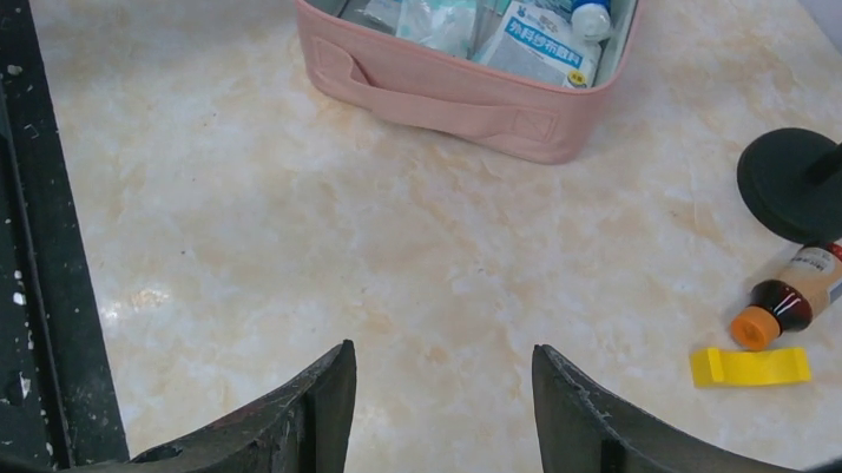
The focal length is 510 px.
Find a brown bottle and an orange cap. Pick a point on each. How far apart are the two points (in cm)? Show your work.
Brown bottle: pixel (793, 297), depth ≈ 36.1 cm
Orange cap: pixel (754, 324), depth ≈ 35.9 cm
Offset in the image plane ≈ 3.5 cm
Depth offset = 36.1 − 35.9 = 0.2 cm
Total distance = √(offset in the image plane² + depth offset²) = √(3.5² + 0.2²) = 3.5 cm
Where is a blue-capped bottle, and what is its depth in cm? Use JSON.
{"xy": [594, 28], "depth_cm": 41.9}
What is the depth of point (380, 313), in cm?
37.2
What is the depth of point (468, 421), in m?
0.351
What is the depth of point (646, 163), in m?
0.439
